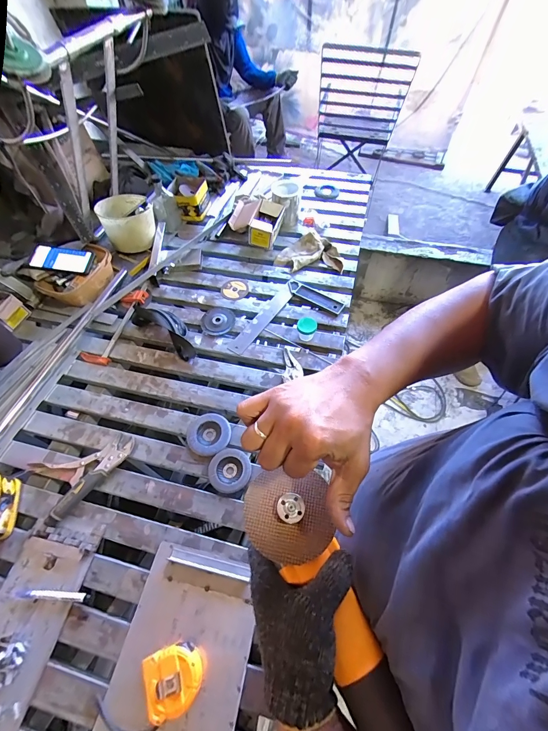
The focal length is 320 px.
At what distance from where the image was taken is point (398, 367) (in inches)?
13.11

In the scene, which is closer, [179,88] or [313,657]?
[313,657]

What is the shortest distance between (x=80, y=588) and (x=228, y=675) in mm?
290

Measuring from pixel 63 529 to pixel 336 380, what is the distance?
0.62m

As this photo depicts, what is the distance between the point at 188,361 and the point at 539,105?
2531mm

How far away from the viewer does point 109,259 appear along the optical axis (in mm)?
926

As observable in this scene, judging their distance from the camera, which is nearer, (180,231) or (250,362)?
(250,362)

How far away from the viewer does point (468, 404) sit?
5.213ft

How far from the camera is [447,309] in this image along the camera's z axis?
365 mm

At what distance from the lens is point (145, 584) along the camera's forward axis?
564 mm

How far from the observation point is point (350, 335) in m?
1.89

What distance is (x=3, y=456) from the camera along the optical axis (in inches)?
27.20

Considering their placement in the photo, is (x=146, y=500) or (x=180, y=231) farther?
(x=180, y=231)

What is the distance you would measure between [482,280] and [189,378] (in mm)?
640

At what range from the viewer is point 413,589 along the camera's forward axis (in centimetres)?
27.0

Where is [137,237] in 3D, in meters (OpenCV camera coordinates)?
(-0.409, -0.384, 0.959)

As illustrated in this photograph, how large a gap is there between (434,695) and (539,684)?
0.11 m

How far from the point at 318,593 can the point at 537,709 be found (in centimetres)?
15.7

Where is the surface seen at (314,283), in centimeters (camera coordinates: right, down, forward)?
(12.0, -24.4, 95.4)

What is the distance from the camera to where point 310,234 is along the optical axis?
1.04 metres

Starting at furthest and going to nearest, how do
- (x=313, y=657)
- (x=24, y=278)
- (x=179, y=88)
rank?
1. (x=179, y=88)
2. (x=24, y=278)
3. (x=313, y=657)

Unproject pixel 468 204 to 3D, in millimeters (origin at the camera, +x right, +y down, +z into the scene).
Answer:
(1214, -1004, 1987)

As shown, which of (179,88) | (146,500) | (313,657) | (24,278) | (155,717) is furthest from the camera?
(179,88)
